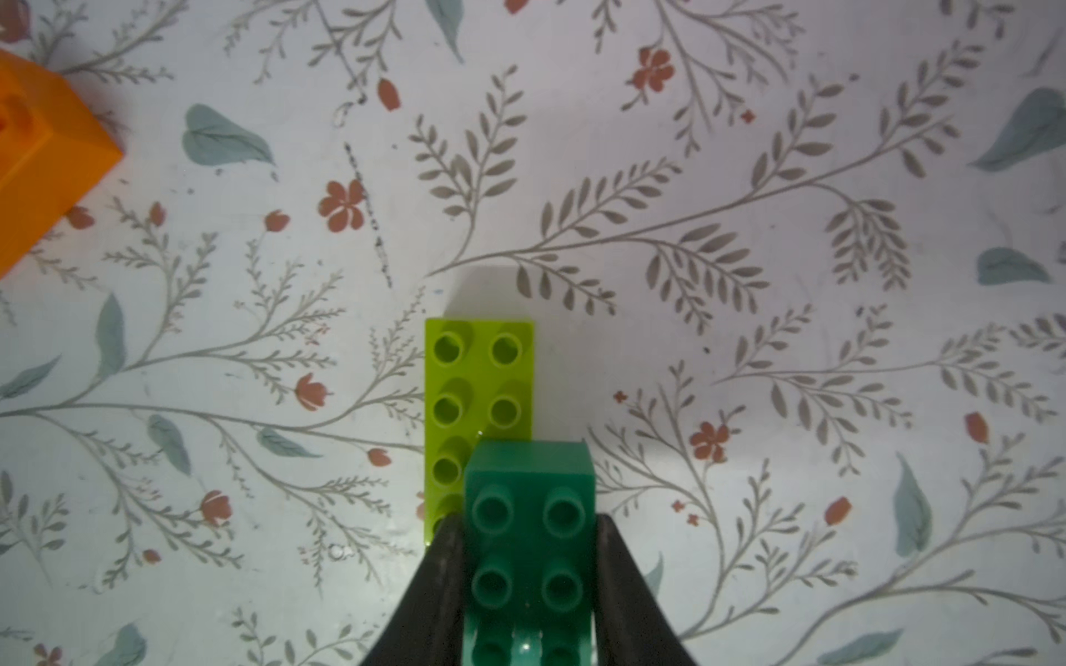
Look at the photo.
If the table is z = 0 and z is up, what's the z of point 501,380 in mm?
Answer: 21 millimetres.
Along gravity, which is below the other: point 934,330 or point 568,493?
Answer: Point 934,330.
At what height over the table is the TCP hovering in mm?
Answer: 34 millimetres.
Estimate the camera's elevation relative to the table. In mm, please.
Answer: 126 millimetres.
